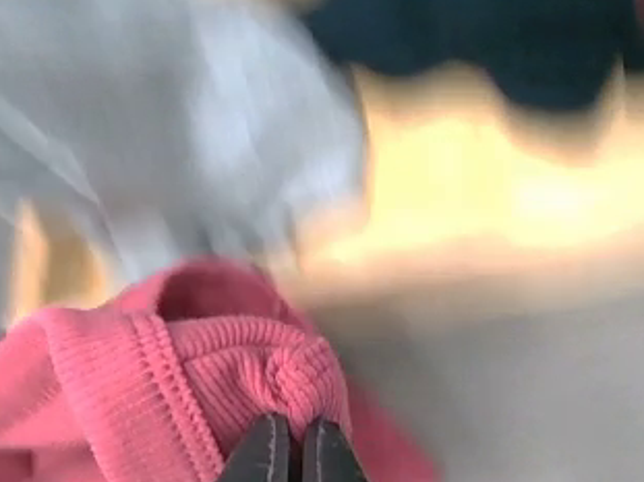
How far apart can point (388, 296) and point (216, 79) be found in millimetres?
139

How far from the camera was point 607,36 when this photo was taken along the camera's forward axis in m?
0.368

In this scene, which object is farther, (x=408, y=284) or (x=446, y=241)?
(x=408, y=284)

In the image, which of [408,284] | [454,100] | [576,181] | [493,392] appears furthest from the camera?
[454,100]

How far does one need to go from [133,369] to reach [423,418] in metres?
0.263

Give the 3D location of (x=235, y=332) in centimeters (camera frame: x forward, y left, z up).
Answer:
(14.1, 1.5, -1.6)

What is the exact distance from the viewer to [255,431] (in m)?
0.130

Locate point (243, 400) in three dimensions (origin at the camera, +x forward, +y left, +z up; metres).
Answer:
(0.136, 0.013, -0.027)

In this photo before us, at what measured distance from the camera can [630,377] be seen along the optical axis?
0.339 m

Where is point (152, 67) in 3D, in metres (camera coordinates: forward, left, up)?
(0.395, 0.080, 0.081)

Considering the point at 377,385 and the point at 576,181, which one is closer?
the point at 576,181

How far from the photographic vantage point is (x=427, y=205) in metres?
0.412

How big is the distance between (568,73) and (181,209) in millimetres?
191

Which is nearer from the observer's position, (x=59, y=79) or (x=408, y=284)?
(x=59, y=79)

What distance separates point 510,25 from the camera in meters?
0.382

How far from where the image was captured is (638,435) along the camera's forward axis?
328 millimetres

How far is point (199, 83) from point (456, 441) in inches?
8.44

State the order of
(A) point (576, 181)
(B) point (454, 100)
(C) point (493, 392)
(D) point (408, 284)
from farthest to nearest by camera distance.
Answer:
(B) point (454, 100) → (D) point (408, 284) → (C) point (493, 392) → (A) point (576, 181)

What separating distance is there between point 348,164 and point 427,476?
16.7 cm

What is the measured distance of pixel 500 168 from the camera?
0.401m

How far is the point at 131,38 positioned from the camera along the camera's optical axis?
15.23 inches

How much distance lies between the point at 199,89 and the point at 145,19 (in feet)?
0.134

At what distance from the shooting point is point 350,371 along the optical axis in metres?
0.399
